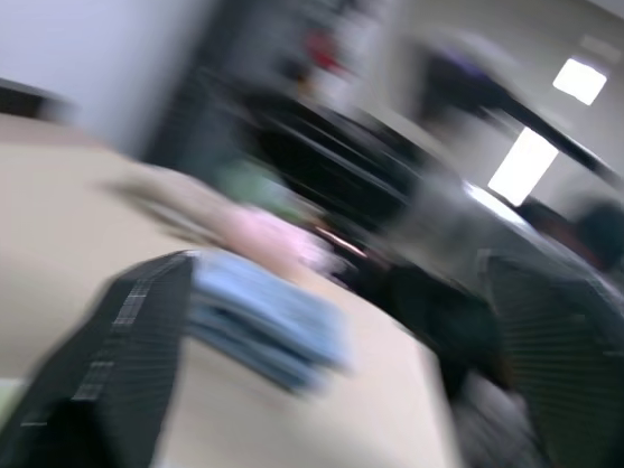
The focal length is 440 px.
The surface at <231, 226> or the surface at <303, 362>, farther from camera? surface at <231, 226>
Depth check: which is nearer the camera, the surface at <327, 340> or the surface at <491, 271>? surface at <491, 271>
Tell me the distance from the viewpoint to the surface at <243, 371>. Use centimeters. 33.9
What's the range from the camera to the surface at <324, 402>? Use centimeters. 35.6
